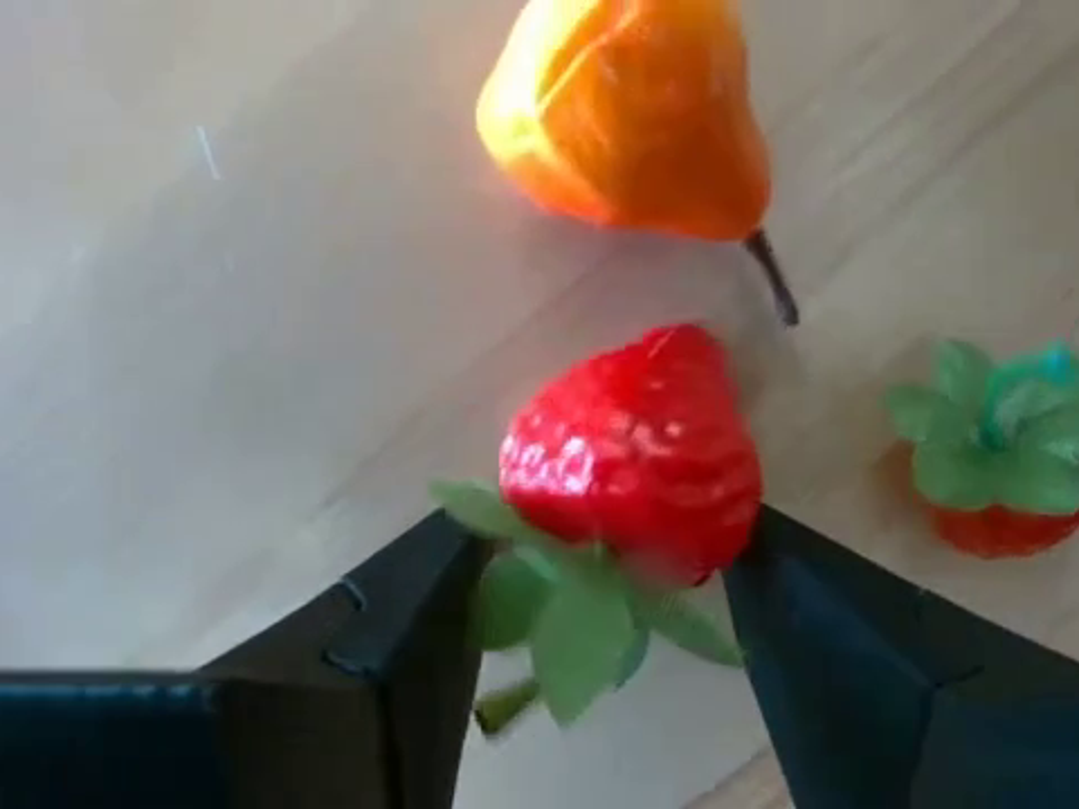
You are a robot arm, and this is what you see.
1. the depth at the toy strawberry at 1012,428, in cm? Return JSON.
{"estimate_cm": 9.3}
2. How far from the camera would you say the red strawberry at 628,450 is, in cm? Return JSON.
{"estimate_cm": 8.2}
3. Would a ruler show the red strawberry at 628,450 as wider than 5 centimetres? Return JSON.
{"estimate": false}
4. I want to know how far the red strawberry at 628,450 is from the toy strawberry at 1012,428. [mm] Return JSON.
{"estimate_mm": 52}
